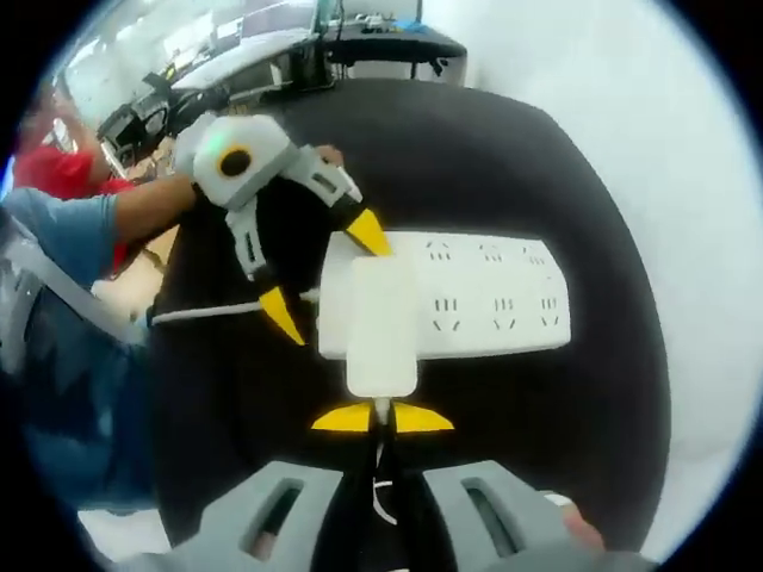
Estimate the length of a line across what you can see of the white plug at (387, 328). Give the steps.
True size ~ 3.2 cm
Endpoints: (348, 328), (416, 328)
Size in the image = 416 - 348 = 68 px
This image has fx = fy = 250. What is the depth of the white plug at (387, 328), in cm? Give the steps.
Depth = focal length * true size / size in the image = 250 * 3.2 / 68 = 11.8 cm
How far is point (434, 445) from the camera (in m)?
0.069
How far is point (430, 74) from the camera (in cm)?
104.3
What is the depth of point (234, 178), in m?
0.143
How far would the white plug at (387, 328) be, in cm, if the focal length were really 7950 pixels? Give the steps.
Depth = focal length * true size / size in the image = 7950 * 3.2 / 68 = 374.1 cm
